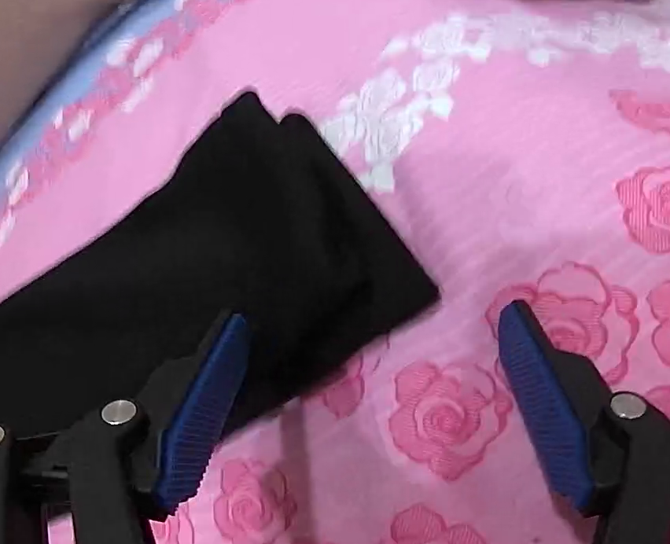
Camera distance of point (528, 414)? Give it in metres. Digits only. 0.095
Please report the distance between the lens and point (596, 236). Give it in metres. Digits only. 0.122
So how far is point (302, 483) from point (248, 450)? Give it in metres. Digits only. 0.026
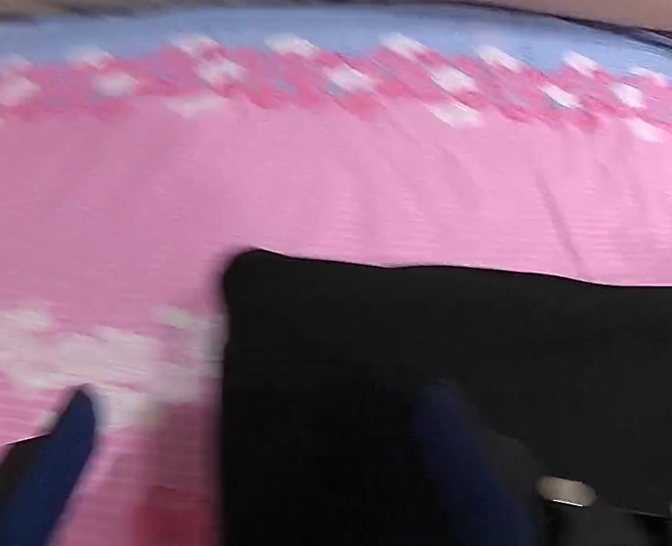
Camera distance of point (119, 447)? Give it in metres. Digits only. 0.174
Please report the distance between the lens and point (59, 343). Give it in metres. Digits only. 0.201
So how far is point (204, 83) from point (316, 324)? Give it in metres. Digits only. 0.249
